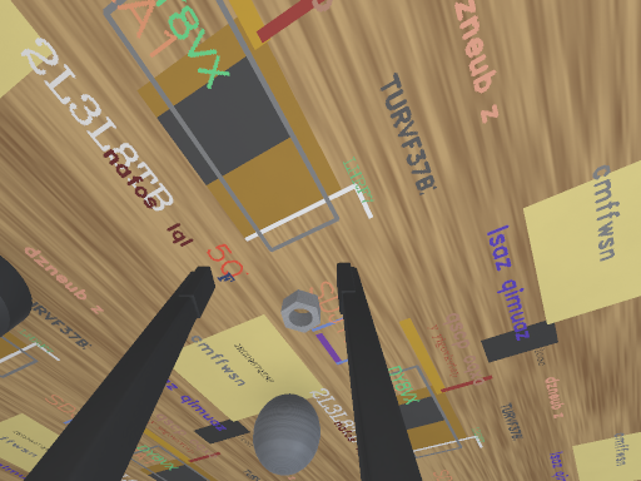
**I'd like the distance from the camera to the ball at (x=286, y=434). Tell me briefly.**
The depth is 0.211 m.

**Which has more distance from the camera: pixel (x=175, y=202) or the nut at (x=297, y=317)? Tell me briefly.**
That would be the nut at (x=297, y=317).

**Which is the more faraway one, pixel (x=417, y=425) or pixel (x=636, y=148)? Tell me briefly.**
Pixel (x=417, y=425) is more distant.

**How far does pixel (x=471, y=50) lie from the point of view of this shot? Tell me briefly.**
Estimated at 0.132 m.

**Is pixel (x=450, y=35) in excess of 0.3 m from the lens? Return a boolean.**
false

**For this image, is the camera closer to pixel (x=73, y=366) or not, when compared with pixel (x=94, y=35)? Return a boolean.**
false

